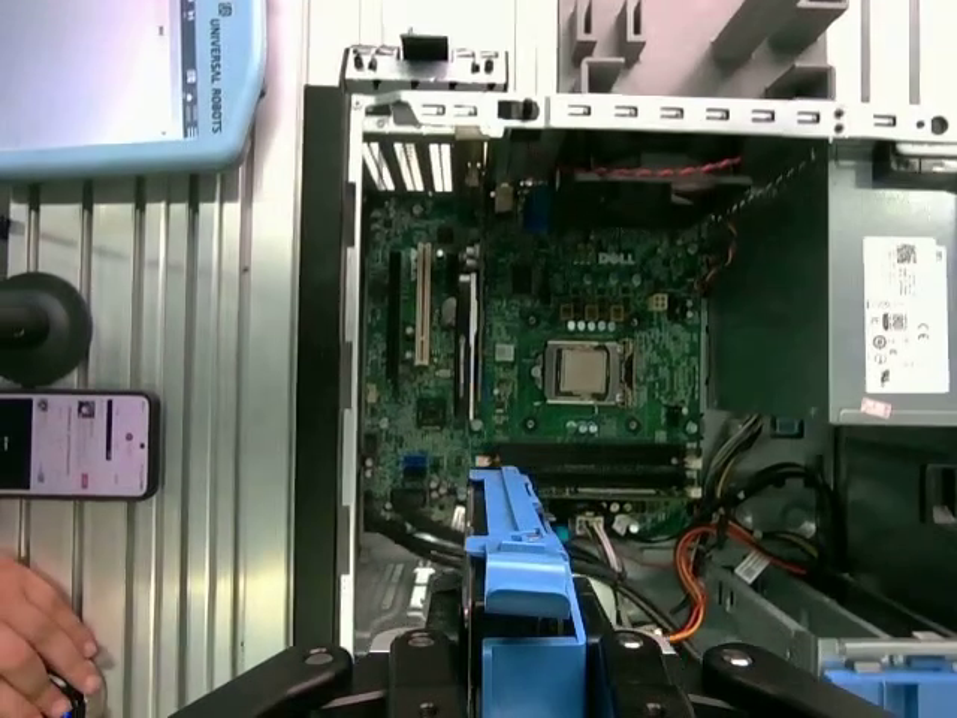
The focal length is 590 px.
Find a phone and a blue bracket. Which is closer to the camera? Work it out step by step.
Phone: at (71, 445), depth ≈ 42.1 cm
Blue bracket: at (533, 673), depth ≈ 11.7 cm
Depths: 11.7 < 42.1
Answer: blue bracket
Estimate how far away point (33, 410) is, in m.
0.422
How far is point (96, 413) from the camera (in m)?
0.422
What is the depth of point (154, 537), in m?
0.435
